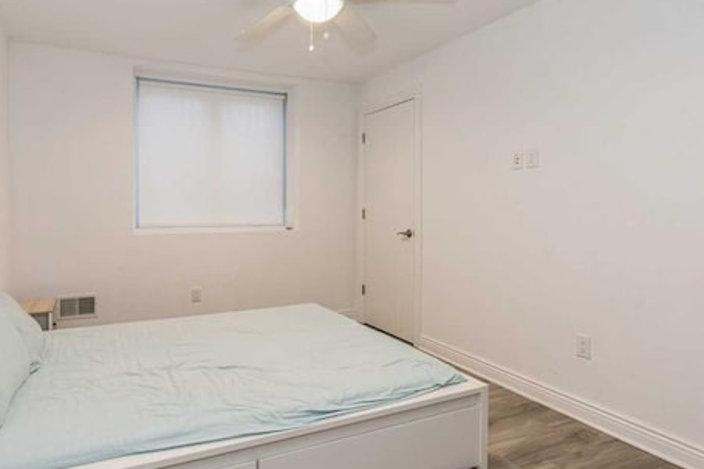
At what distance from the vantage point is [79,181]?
318 cm

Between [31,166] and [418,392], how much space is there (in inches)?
120

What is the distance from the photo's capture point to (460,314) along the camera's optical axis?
3314 mm

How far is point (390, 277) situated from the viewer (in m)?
4.00

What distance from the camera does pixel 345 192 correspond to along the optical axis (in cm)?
433

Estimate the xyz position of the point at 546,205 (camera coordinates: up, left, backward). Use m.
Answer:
(0.18, -1.10, -2.71)

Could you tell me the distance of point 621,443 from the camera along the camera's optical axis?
2.39m

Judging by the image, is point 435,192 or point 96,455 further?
point 435,192

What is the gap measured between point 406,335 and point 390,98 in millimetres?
2013

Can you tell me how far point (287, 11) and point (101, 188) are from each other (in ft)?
7.09

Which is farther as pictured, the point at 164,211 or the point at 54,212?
the point at 164,211

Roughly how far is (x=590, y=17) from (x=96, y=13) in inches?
110

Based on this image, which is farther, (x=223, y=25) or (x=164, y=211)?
(x=164, y=211)

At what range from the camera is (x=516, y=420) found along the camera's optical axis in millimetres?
2574

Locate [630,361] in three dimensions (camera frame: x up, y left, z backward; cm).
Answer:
(-61, -133, -239)

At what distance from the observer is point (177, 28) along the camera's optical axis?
2769 millimetres

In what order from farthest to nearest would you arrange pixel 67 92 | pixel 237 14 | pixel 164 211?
pixel 164 211 → pixel 67 92 → pixel 237 14

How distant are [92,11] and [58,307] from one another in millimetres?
2106

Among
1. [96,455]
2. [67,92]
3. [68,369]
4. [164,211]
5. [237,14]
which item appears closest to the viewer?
[96,455]

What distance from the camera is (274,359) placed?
211 cm

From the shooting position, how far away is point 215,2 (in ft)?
7.93

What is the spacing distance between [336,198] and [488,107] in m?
1.71

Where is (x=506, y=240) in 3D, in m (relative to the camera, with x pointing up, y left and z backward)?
(-0.03, -0.95, -2.95)
